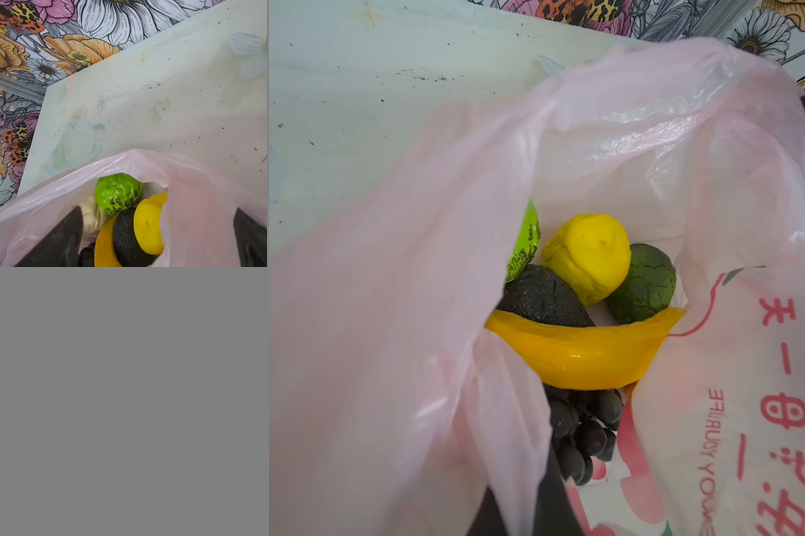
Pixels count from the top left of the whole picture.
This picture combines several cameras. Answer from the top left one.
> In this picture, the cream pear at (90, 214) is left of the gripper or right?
left
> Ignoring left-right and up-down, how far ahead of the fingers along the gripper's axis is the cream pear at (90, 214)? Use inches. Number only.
4.9
